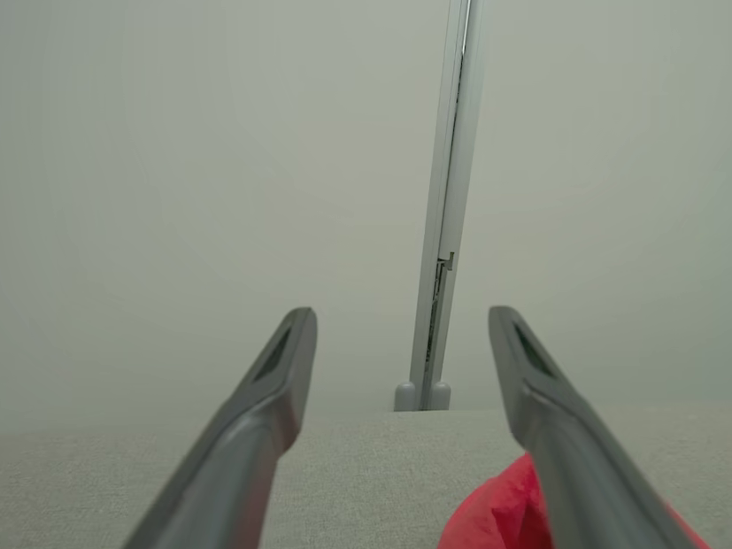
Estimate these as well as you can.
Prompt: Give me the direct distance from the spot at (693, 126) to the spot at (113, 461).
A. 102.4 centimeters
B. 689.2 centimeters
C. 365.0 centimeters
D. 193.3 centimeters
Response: A

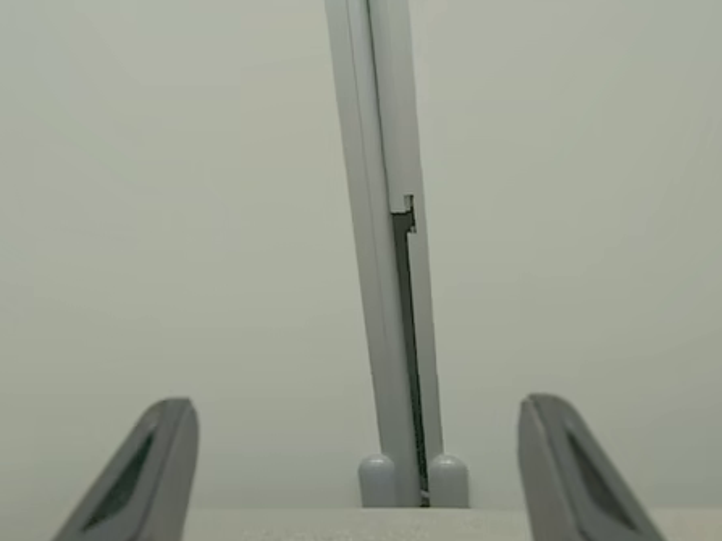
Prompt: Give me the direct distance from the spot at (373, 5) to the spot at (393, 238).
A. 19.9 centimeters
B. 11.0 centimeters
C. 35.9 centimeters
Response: A

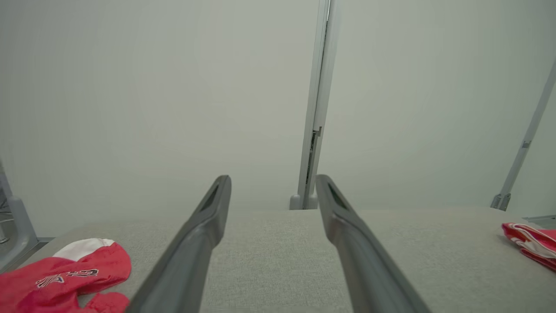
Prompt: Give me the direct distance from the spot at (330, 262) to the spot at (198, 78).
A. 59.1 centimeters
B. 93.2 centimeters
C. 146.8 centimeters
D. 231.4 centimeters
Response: A

